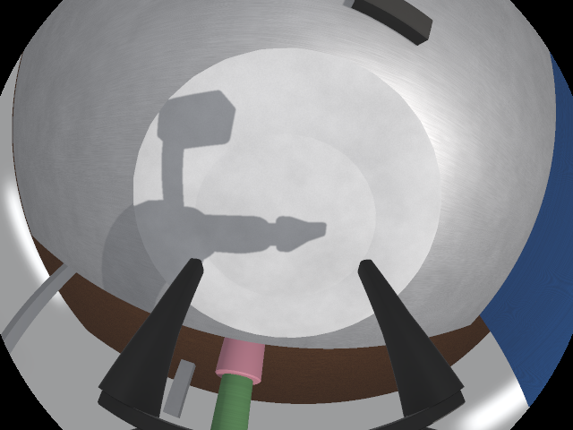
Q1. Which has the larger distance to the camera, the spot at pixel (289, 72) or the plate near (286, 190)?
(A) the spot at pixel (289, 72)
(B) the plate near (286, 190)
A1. B

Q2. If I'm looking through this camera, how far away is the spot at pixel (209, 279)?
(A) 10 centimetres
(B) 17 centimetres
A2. B

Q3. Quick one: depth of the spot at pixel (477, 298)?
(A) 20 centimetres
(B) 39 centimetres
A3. A

